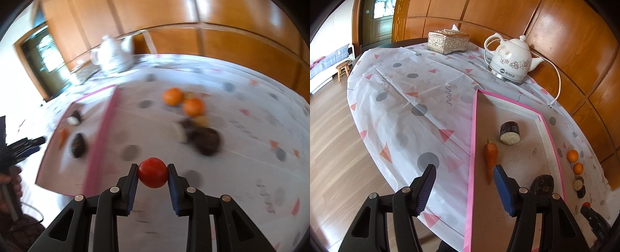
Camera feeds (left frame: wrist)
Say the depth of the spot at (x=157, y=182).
about 9.7 centimetres

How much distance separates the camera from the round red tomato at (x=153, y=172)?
about 9.5 centimetres

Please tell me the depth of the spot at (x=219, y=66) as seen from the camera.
about 29.0 centimetres

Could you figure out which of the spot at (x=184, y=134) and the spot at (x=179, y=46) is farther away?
the spot at (x=179, y=46)

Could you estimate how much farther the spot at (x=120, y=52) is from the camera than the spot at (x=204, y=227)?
about 34.0 centimetres

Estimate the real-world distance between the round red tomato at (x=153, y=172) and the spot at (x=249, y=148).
about 16.9 centimetres

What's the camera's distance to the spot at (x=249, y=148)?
about 14.8 centimetres

